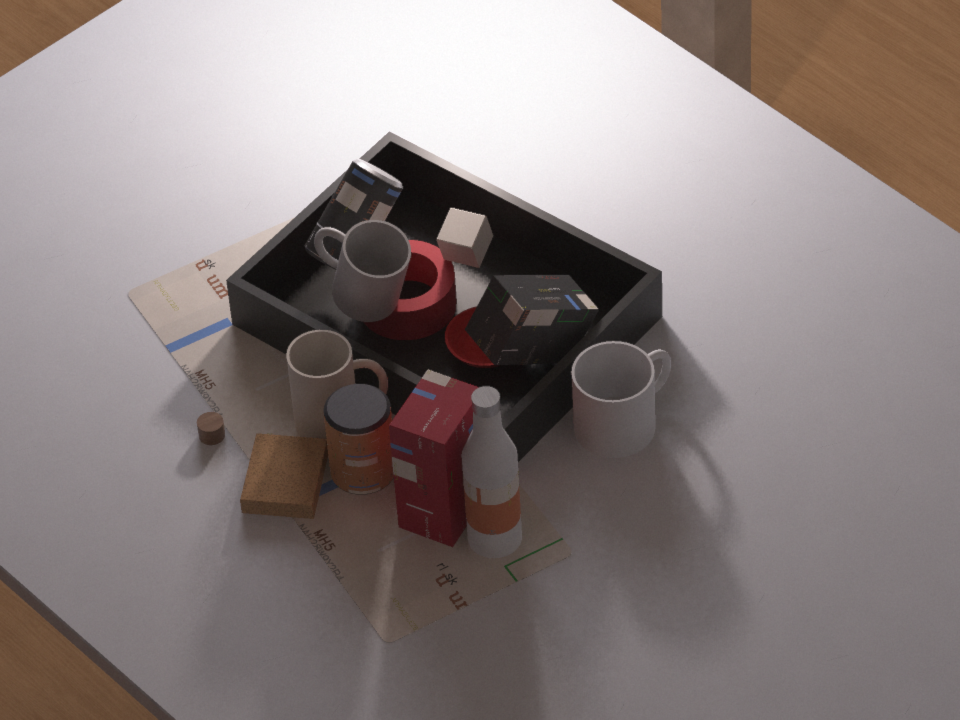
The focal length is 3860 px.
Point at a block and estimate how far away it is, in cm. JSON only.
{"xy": [464, 237], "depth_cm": 443.2}
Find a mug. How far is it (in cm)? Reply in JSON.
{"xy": [616, 397], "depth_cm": 438.3}
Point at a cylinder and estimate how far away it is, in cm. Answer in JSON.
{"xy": [211, 428], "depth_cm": 435.3}
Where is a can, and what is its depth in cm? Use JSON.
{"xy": [355, 204], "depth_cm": 442.7}
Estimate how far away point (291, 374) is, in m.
4.29
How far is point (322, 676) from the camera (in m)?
4.14
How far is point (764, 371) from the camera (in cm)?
440.5
